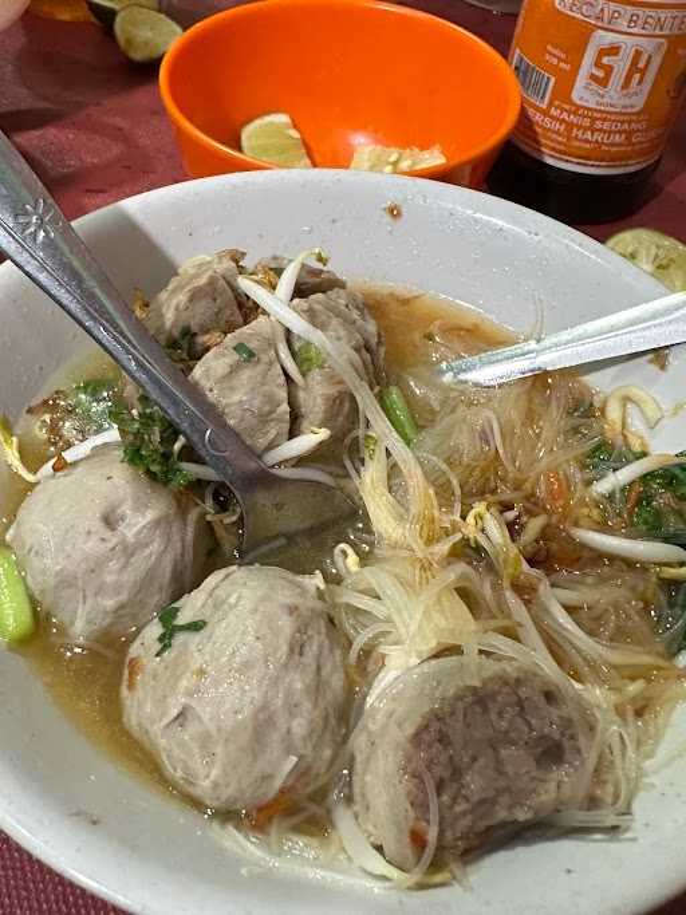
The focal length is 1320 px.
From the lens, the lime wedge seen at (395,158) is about 41 cm away.
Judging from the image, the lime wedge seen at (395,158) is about 3 cm long.
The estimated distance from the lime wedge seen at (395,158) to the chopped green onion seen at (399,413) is 12 cm.
